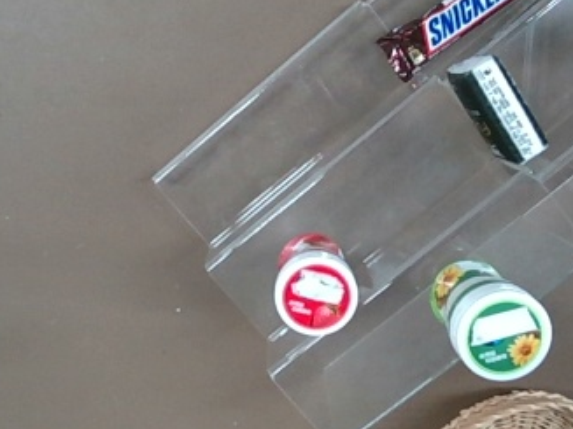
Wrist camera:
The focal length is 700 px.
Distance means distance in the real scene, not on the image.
The point at <72, 147> and the point at <153, 53> sit about 11 centimeters from each other.
In this image, the depth of the point at <72, 147> is roughly 59 centimeters.
Judging by eye, the point at <44, 414> is 64 centimeters from the camera.
The range from the camera to the point at <325, 232> is 60 centimeters.
In camera coordinates, the point at <354, 104> has a depth of 59 centimeters.
The point at <67, 195> is at a depth of 60 centimeters.
The depth at the point at <153, 53> is 57 centimeters.
